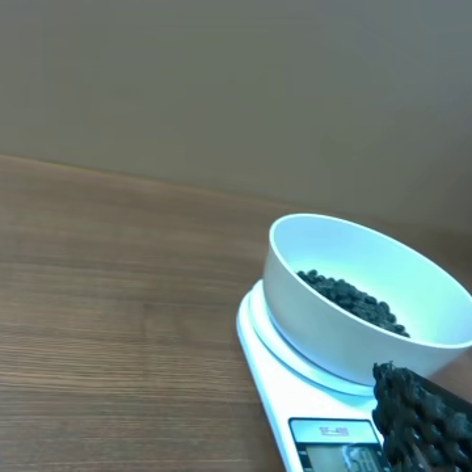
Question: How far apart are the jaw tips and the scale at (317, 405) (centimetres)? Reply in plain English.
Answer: The distance separating the scale from the fingertips is 24.1 cm.

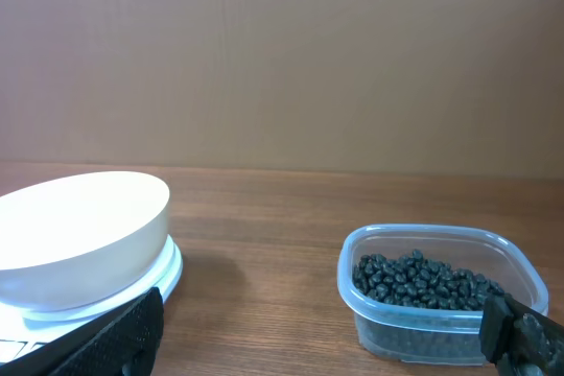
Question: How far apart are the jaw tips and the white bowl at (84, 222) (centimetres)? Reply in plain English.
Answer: The distance separating the white bowl at (84, 222) from the fingertips is 37.8 cm.

